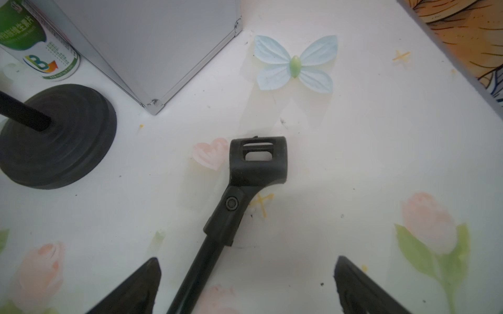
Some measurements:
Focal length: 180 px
How far are the fingers' ends from the rod at x=207, y=257? Answer: 4.7 cm
